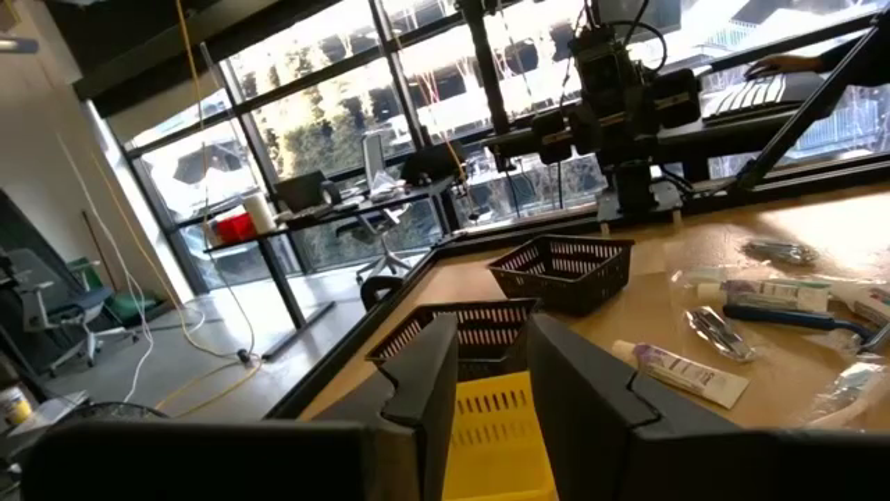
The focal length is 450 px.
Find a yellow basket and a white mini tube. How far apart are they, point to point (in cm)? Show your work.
Yellow basket: pixel (498, 465), depth ≈ 33.0 cm
White mini tube: pixel (697, 377), depth ≈ 35.5 cm
Gap across the image ≈ 17.0 cm
Depth gap = 35.5 - 33.0 = 2.5 cm
Distance = √(gap across the image² + depth gap²) = √(17.0² + 2.5²) = 17.2 cm
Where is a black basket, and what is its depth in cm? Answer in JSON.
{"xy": [490, 319], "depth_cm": 48.6}
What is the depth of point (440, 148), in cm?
236.1
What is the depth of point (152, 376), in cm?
305.5
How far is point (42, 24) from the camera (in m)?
3.516
